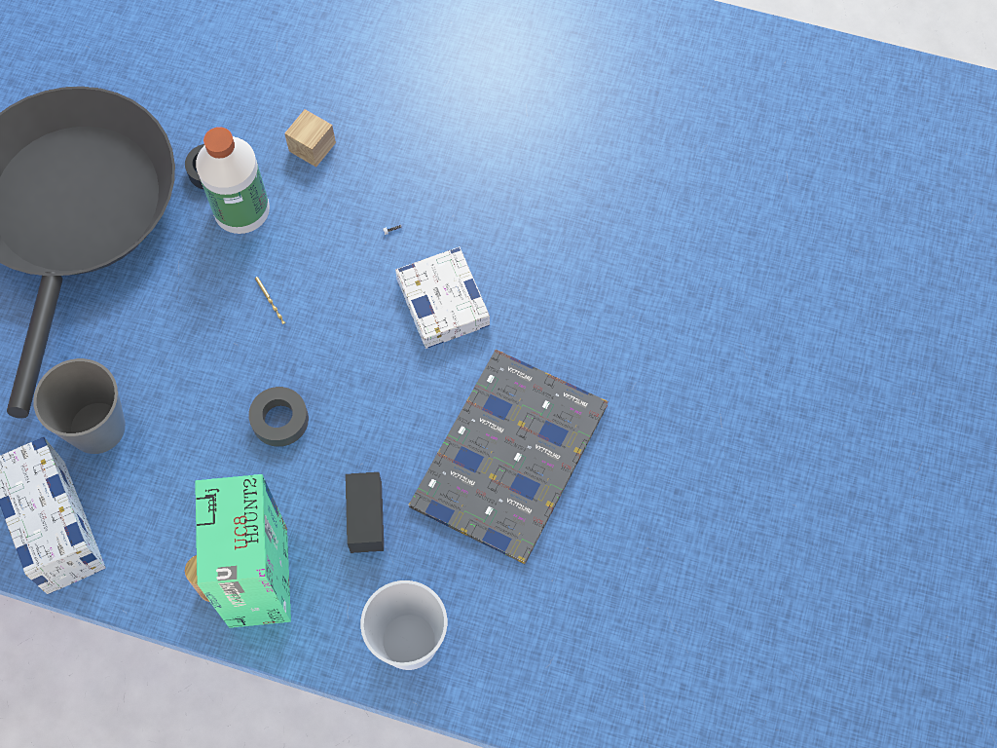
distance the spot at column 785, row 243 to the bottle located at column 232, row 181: 0.61 metres.
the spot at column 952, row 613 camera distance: 1.50 metres.
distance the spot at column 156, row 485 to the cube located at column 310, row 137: 0.42 metres.
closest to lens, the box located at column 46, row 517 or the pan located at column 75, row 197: The box.
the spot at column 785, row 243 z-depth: 1.66 metres.
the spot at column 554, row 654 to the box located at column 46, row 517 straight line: 0.52 metres.
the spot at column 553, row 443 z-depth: 1.56 metres.
